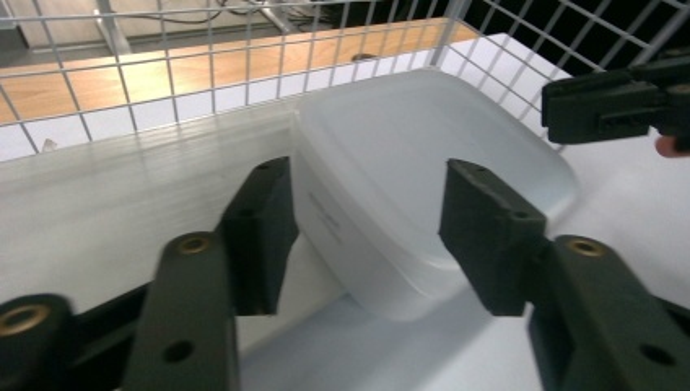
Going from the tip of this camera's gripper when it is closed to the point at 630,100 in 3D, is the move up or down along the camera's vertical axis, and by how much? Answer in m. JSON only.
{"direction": "up", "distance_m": 0.047}

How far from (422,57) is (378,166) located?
313mm

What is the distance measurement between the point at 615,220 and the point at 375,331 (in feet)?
0.798

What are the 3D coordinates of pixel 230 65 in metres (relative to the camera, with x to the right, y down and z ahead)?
(-0.115, -0.130, 0.352)

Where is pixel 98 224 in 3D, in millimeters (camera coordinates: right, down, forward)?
(-123, 14, 175)

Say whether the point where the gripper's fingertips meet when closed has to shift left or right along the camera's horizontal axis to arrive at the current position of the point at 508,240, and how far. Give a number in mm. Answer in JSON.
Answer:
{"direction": "right", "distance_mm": 25}

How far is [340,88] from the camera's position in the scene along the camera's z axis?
0.186 m

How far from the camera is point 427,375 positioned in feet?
0.582

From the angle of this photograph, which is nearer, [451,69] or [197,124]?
[197,124]

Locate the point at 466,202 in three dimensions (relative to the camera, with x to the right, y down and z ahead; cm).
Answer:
(3.2, 0.2, 9.3)

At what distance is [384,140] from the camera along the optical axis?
167mm

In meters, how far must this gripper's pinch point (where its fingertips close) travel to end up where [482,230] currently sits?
0.036

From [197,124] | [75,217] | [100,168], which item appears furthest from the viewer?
[197,124]

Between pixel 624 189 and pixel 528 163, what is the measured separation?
0.716ft

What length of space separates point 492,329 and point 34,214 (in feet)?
0.813

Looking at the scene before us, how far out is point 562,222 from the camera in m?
0.277

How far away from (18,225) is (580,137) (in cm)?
27.5

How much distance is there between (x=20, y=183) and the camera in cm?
18.0

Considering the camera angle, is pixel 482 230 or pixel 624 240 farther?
pixel 624 240

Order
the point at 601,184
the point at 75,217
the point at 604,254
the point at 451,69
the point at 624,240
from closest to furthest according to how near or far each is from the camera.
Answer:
the point at 604,254 < the point at 75,217 < the point at 624,240 < the point at 601,184 < the point at 451,69

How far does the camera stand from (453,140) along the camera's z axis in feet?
0.595

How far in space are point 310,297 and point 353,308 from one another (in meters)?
0.030

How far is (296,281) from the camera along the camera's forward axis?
7.00 inches

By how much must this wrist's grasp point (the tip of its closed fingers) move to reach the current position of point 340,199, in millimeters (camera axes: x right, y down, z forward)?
(-12, 0, 35)

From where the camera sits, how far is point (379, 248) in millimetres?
139

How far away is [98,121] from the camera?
0.755 feet
